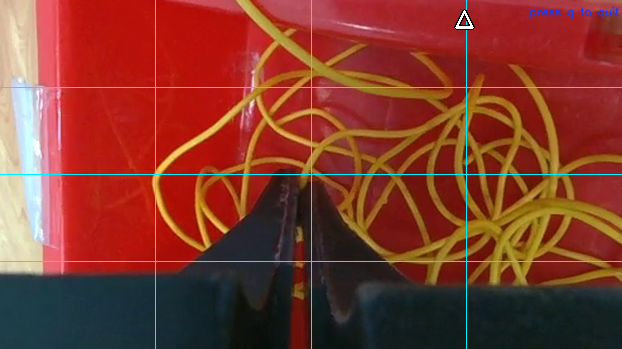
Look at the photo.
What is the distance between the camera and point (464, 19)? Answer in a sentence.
Looking through the camera, point (464, 19) is about 8.2 centimetres away.
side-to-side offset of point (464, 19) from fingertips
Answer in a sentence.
The left/right displacement of point (464, 19) relative to the tool tip is 2.5 centimetres right.
